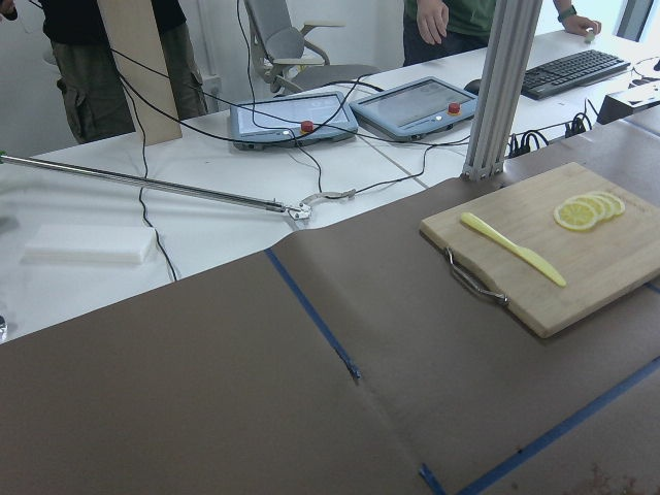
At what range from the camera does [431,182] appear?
1000 mm

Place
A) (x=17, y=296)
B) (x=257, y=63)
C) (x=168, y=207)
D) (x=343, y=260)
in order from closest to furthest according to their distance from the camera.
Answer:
(x=343, y=260)
(x=17, y=296)
(x=168, y=207)
(x=257, y=63)

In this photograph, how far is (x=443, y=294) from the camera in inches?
23.98

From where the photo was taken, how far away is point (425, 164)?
41.37 inches

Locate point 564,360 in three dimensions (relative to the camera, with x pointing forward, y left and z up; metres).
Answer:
(0.530, -0.259, -0.122)

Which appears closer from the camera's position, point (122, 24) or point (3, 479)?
point (3, 479)

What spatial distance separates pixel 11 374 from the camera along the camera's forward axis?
0.525 metres

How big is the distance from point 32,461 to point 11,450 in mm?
27

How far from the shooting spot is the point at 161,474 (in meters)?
0.441

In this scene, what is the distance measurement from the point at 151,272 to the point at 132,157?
0.406 metres

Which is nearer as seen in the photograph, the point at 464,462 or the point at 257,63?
the point at 464,462

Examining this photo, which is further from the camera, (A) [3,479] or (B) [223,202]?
(B) [223,202]

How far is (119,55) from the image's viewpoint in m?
0.995

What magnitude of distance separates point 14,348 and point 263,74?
1.652m

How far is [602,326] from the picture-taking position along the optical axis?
1.857ft

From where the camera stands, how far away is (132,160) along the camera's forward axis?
1.084 meters

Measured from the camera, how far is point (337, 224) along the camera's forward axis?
0.721 m

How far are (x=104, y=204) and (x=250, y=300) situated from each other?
0.516m

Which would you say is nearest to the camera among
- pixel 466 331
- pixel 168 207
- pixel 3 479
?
pixel 3 479

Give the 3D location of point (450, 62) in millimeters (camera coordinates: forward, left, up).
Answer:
(1500, -374, 588)

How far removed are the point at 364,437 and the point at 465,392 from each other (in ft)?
0.390

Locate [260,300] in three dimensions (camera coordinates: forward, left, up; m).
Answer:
(0.605, 0.088, -0.063)

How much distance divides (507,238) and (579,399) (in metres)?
0.239
